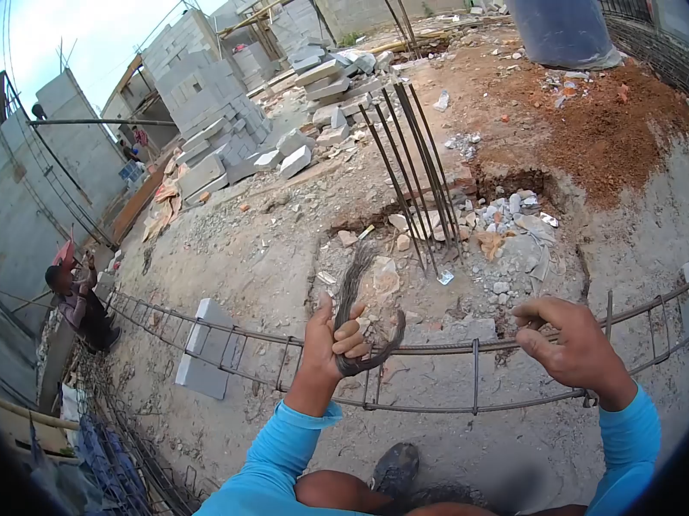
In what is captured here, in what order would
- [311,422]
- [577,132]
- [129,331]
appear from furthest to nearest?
[129,331], [577,132], [311,422]

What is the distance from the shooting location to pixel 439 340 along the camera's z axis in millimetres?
694

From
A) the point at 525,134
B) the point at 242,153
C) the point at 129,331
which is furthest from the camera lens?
the point at 242,153

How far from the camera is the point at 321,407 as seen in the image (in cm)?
35.4

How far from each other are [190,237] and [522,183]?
205.8 cm

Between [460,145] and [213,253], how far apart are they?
58.99 inches

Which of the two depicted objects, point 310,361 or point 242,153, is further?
point 242,153

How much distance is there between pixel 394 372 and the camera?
27.51 inches

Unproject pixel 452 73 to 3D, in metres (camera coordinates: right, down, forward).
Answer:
(0.873, -1.419, 1.579)

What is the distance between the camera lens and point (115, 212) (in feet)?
12.95

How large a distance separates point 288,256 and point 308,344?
0.83 metres

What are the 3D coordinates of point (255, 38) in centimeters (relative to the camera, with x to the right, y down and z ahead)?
(-218.1, -513.4, 440.2)

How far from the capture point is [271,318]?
1.01 m

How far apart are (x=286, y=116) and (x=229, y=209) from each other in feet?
5.39

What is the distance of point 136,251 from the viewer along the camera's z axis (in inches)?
87.08

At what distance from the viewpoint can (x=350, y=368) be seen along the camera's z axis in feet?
1.18

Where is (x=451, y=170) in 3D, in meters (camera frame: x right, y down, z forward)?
(0.472, -0.368, 1.041)

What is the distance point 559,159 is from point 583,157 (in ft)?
0.36

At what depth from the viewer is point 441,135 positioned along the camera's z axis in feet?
4.01

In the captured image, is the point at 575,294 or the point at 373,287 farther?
the point at 373,287

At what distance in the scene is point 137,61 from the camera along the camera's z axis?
366.3cm

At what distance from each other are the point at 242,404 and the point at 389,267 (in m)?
0.79

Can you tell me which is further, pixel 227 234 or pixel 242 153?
pixel 242 153
